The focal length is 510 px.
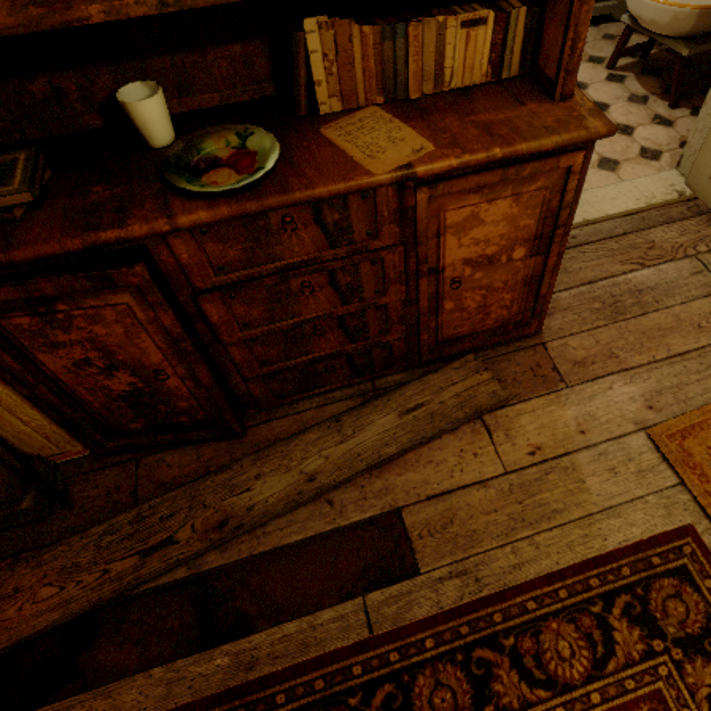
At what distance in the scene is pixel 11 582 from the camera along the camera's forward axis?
1768 mm

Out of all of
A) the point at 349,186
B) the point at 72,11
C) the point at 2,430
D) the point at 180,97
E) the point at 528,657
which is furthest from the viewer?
the point at 2,430

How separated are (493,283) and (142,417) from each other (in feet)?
4.35

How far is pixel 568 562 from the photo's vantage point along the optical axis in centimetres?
159

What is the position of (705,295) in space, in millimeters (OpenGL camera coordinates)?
(1598, 278, -2146)

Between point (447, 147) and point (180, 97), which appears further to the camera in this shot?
point (180, 97)

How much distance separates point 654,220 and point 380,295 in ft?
5.60

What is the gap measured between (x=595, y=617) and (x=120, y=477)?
5.61 feet

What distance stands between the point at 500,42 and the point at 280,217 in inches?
32.7

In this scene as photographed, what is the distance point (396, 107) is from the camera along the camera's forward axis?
151 centimetres

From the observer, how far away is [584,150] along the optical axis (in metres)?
1.41

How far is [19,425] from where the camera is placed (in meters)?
1.84

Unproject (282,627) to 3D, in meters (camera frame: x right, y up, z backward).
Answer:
(-0.22, -0.84, -1.61)

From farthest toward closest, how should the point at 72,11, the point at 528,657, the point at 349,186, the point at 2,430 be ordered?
1. the point at 2,430
2. the point at 528,657
3. the point at 349,186
4. the point at 72,11

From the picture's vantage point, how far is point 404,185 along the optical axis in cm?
140

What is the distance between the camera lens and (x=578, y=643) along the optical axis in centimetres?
145

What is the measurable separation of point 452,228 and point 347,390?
82 cm

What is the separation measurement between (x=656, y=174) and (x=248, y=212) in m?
2.40

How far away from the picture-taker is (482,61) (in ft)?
4.91

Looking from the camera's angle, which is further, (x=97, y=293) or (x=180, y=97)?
(x=180, y=97)

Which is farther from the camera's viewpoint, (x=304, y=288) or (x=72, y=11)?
(x=304, y=288)

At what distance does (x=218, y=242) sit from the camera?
1429 mm

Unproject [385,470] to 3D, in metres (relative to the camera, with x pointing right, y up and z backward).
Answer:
(0.12, -0.42, -1.86)
